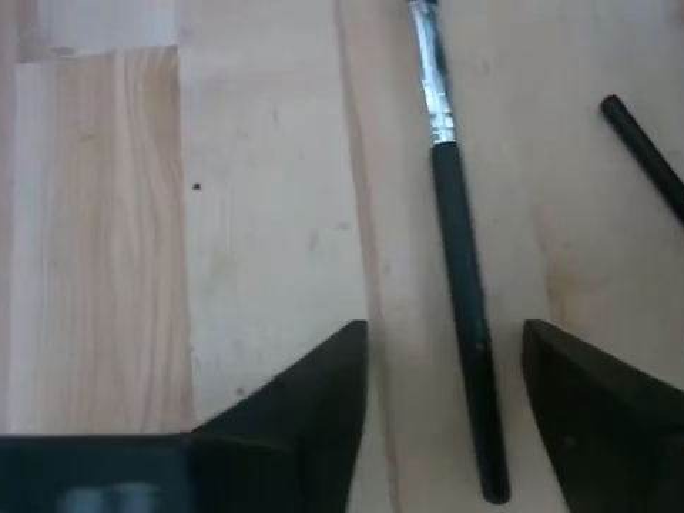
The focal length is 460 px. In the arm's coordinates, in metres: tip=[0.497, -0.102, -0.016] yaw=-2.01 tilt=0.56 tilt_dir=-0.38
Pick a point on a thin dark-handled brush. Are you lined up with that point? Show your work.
Thin dark-handled brush: pixel (459, 285)
Spot straight below the gripper: (453, 341)
Offset right in the image ≈ 0.000 m
Offset up in the image ≈ 0.011 m
Image right, in the arm's axes = (cos(yaw), sin(yaw)) = (cos(-2.01), sin(-2.01)) = (-0.425, -0.905)
Image up, in the arm's axes = (-sin(yaw), cos(yaw)) = (0.905, -0.425)
Move = offset right × image right + offset up × image up = 0.000 × (-0.425, -0.905) + 0.011 × (0.905, -0.425) = (0.010, -0.005) m
New position = tip + move = (0.497, -0.102) + (0.010, -0.005) = (0.507, -0.107) m
Distance to move = √(0.010² + (-0.005)²) = 0.011 m
Lined up (within 0.02 m)? 0.011 < 0.02, so yes
